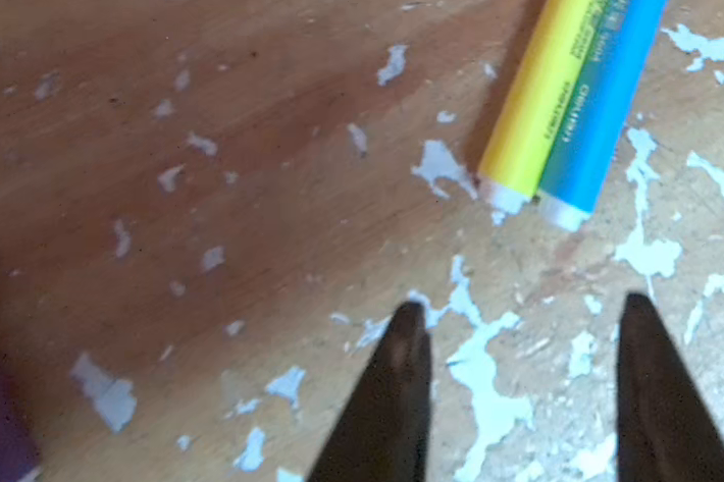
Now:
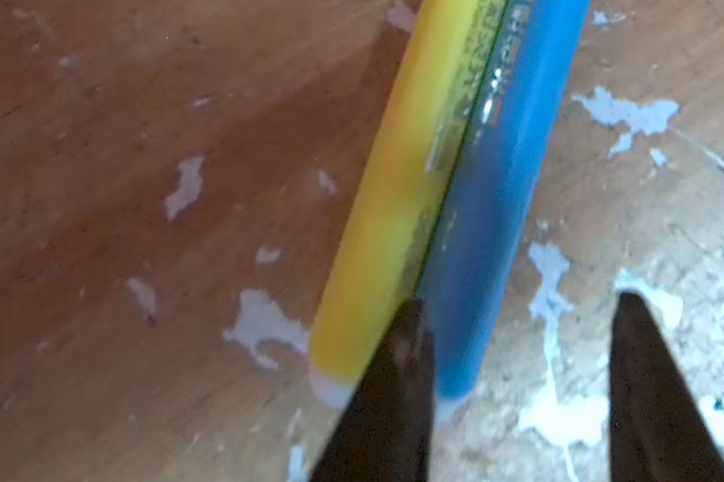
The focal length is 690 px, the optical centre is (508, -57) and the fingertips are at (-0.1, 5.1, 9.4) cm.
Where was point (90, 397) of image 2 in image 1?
[315, 205]
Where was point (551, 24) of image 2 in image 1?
out of view
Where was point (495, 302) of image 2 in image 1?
[604, 166]
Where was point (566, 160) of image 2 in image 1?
[656, 72]
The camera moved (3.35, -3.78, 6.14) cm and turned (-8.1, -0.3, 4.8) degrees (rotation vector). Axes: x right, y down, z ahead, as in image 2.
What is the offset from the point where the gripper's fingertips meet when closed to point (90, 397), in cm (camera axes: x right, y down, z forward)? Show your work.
In image 1: (315, 205)
Lens distortion: small
Corrected for the turn = (315, 205) rotated by (8.1, 0.3, -4.8) degrees = (345, 112)
Parallax in y = 112 − 397 = -285 px
Pixels from centre = 112 − (-57) = 169 px
Depth = (focal length × move down − pixels from centre × move ahead) ÷ parallax = (690 × (-3.78) − 169 × 6.14) ÷ (-285) = (-2608.2 − 1037.66) ÷ (-285) = -3645.86 ÷ (-285) = 12.8 cm
Right of the camera ≈ -7.8 cm
Down from the camera ≈ 7.9 cm
Offset = (right, down, depth) − fingertips = (-7.8, 7.9, 12.8) − (-0.1, 5.1, 9.4) = (-7.7, 2.8, 3.4) cm
Between the fingers? no
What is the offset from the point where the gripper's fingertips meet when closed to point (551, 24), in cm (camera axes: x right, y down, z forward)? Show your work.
In image 1: out of view, so can't triangulate
Depth ≈ 12.7 cm
Right of the camera = (x − centre x) × depth ÷ focal length = (551 − 508) × 12.7 ÷ 690 = 0.8 cm
Down from the camera = (y − centre y) × depth ÷ focal length = (24 − (-57)) × 12.7 ÷ 690 = 1.5 cm
Offset = (right, down, depth) − fingertips = (0.8, 1.5, 12.7) − (-0.1, 5.1, 9.4) = (0.9, -3.6, 3.3) cm
Between the fingers? no
